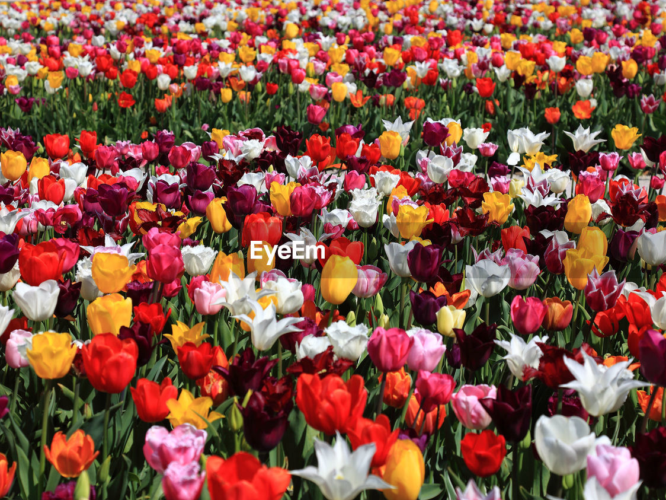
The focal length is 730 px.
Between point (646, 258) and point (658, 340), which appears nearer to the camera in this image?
point (658, 340)

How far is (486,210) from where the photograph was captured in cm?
322

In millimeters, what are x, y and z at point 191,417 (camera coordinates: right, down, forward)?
(-322, 381, 1675)

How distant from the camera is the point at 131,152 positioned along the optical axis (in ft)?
13.7

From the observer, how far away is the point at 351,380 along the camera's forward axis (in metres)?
1.53

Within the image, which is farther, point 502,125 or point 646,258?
point 502,125

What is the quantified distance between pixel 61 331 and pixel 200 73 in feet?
15.6

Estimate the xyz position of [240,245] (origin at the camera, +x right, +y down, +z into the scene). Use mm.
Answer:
(-405, -18, 3209)

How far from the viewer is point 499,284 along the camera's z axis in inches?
92.1

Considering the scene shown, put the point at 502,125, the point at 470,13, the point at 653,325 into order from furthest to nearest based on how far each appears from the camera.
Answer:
the point at 470,13
the point at 502,125
the point at 653,325

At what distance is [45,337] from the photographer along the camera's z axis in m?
1.66

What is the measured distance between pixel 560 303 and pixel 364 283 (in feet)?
2.01

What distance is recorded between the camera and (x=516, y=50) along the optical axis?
796cm

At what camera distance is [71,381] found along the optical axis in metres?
2.18

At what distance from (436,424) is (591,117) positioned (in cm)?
499

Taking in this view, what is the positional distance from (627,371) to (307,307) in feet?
3.16

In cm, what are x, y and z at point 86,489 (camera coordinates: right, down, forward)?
(-50, 48, 149)

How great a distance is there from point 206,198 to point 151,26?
777cm

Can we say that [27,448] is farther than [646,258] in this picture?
No

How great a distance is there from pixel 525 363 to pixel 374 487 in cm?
63

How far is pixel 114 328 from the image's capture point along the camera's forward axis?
1911mm

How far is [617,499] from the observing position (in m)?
1.28

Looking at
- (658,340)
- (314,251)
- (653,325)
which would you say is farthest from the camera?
(314,251)
